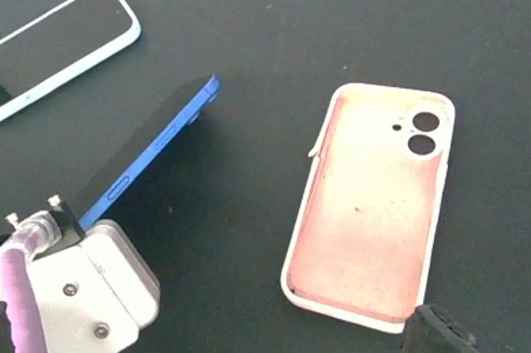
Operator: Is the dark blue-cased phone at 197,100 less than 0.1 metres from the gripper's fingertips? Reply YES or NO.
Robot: NO
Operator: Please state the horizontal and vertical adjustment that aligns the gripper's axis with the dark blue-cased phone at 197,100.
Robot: 0.005 metres left, 0.048 metres down
